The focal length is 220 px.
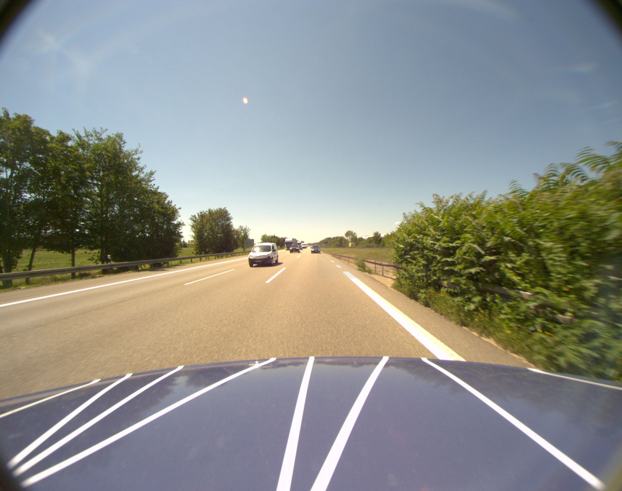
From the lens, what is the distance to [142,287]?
962 cm

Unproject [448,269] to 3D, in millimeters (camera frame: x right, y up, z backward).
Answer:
(2862, -448, -4592)

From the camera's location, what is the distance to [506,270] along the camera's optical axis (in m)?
3.41

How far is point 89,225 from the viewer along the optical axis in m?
17.6

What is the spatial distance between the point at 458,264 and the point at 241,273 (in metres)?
11.6

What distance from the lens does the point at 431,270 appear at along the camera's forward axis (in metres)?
5.40

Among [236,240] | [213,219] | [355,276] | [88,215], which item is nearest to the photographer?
[355,276]

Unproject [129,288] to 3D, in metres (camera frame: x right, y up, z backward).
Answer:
(-8.04, -1.76, -9.62)

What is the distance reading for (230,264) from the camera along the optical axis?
20.5 meters

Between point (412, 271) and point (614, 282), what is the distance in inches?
172

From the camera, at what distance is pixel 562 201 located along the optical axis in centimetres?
342

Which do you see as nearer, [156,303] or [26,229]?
[156,303]

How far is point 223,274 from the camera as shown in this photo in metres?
13.1

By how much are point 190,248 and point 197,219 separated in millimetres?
7787

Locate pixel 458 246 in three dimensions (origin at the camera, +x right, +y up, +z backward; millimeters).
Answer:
(3044, 39, -4536)

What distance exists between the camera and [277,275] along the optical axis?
1185cm

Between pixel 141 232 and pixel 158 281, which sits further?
pixel 141 232

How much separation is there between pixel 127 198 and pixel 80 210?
130 inches

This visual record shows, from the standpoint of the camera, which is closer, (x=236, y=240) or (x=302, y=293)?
(x=302, y=293)

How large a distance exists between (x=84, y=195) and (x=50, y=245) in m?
4.11

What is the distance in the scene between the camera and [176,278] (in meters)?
12.1

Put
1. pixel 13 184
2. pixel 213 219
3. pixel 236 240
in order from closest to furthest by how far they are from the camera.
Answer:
pixel 13 184
pixel 213 219
pixel 236 240

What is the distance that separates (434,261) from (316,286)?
176 inches
